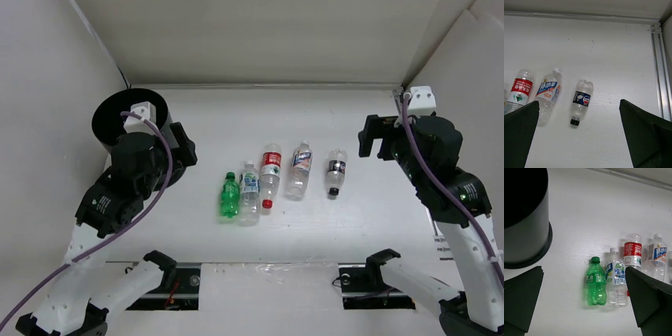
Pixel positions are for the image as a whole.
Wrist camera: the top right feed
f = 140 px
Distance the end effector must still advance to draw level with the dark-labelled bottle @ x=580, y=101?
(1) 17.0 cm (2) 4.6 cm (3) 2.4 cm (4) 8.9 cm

1

